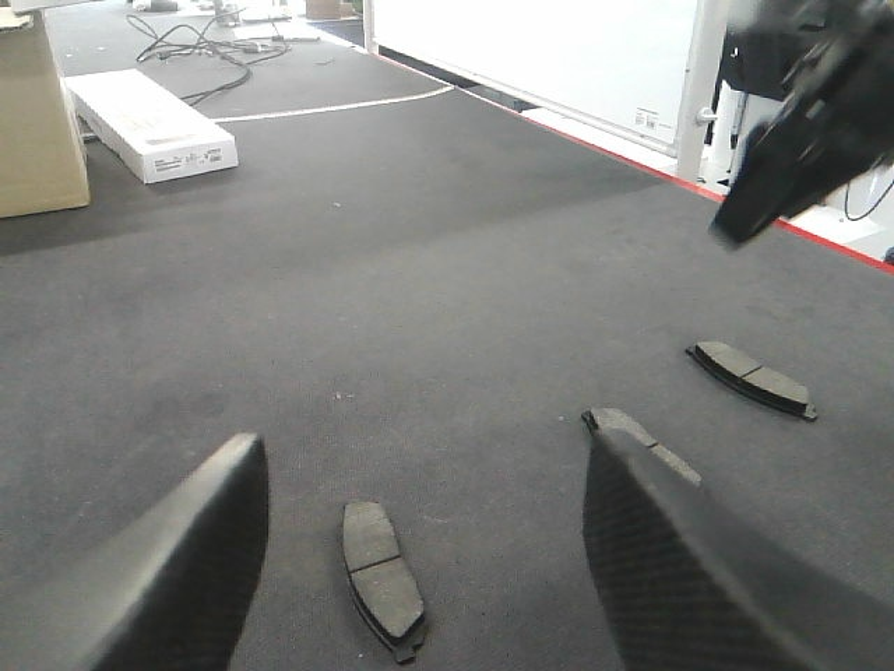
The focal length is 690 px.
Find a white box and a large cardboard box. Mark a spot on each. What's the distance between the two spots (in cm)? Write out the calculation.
White box: pixel (159, 136), depth ~ 104.2 cm
Large cardboard box: pixel (42, 147), depth ~ 86.3 cm
Gap across the image ~ 9.5 cm
Depth gap = 104.2 - 86.3 = 17.9 cm
Total distance = sqrt(gap across the image**2 + depth gap**2) = sqrt(9.5**2 + 17.9**2) = 20.3 cm
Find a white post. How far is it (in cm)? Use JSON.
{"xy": [706, 52], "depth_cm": 94.8}
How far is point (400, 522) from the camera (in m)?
0.454
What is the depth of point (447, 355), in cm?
61.8
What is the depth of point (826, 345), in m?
0.631
